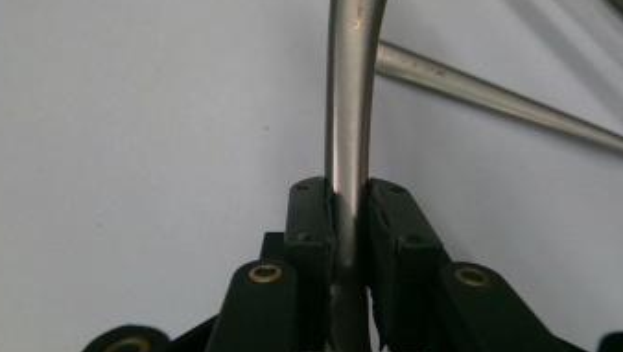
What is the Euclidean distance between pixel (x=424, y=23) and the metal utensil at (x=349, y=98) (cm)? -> The straight-line distance between pixel (x=424, y=23) and the metal utensil at (x=349, y=98) is 9.1 centimeters.
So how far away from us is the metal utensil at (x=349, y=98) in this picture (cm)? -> The metal utensil at (x=349, y=98) has a depth from the camera of 9.3 centimeters.
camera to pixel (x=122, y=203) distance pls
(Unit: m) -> The estimated depth of pixel (x=122, y=203) from the camera is 0.146 meters.
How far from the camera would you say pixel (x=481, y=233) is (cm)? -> In this image, the depth of pixel (x=481, y=233) is roughly 14.0 centimeters.
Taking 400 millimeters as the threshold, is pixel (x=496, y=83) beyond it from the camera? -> No
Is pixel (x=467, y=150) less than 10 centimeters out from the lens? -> No
